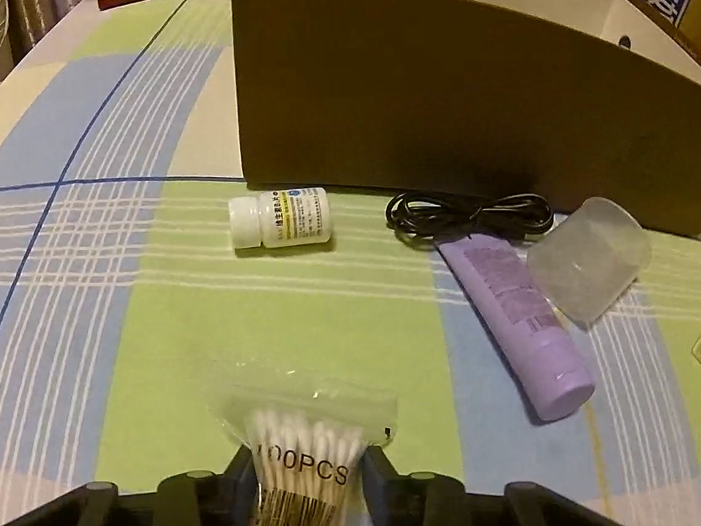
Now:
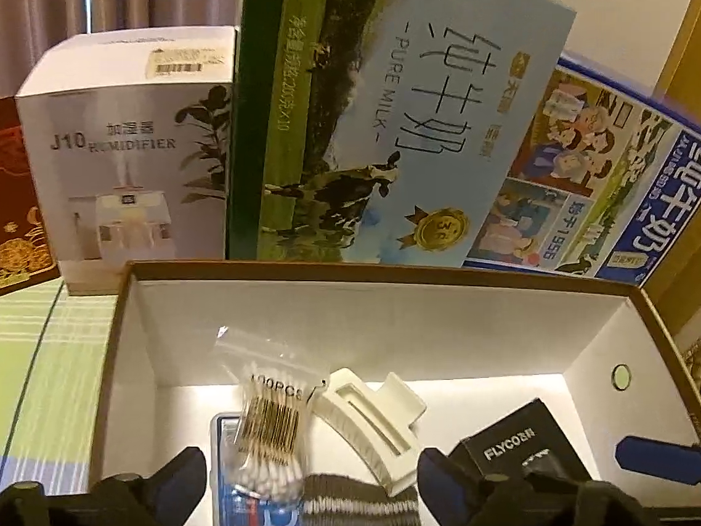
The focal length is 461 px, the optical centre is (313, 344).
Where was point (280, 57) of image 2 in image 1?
out of view
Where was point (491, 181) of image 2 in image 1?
out of view
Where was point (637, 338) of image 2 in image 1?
[629, 12]
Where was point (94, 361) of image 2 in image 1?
[220, 14]
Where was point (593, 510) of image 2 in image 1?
on the gripper
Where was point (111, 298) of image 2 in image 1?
out of view
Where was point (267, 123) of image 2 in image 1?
out of view
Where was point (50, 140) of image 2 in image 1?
out of view
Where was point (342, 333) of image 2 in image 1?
out of view
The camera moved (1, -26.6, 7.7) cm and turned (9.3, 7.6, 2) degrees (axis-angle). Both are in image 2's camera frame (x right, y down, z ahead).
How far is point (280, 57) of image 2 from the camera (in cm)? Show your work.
In image 1: out of view, so can't triangulate
Depth by eye: about 21.6 cm
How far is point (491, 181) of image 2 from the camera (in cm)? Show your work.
In image 1: out of view, so can't triangulate
Depth by eye: about 31.0 cm
